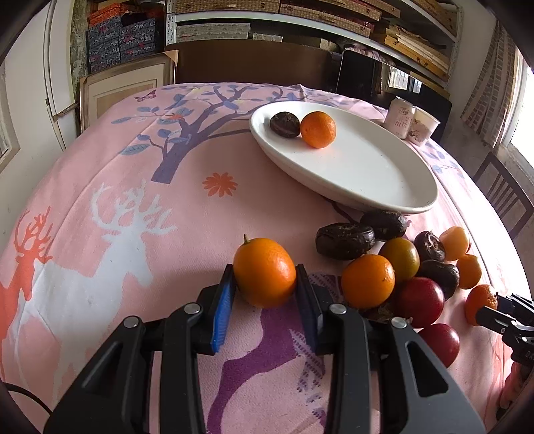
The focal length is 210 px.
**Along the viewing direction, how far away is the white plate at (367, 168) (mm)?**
238 millimetres or so.

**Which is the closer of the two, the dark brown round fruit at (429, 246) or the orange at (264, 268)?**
The orange is in front.

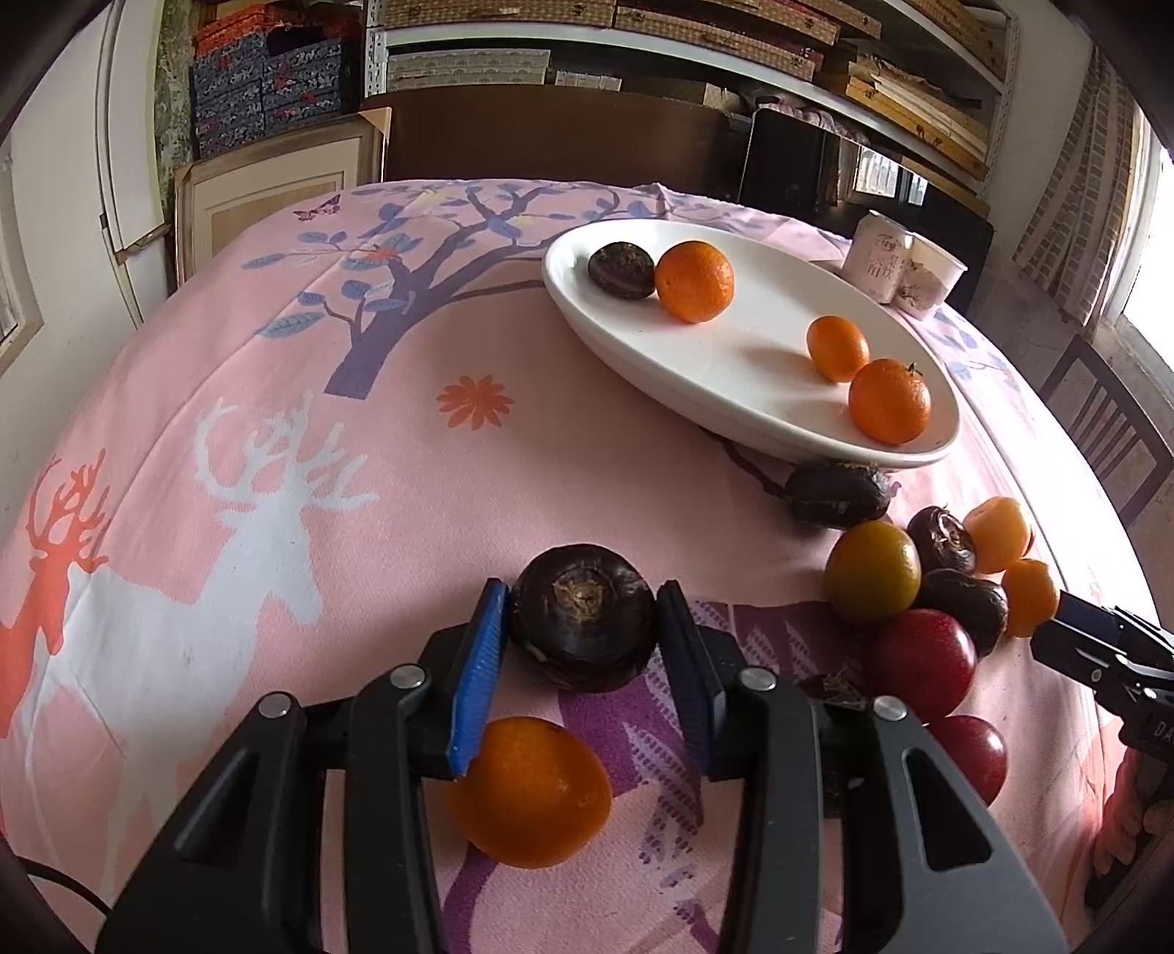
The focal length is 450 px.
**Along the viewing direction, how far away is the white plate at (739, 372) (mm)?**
218 millimetres or so.

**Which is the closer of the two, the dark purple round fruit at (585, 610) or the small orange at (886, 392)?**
The dark purple round fruit is in front.

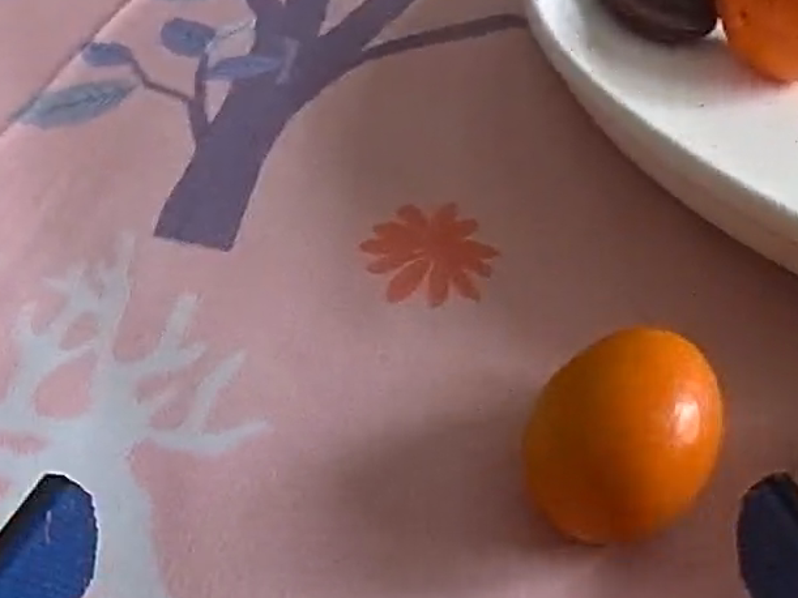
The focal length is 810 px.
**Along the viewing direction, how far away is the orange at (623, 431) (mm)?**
124 millimetres or so.

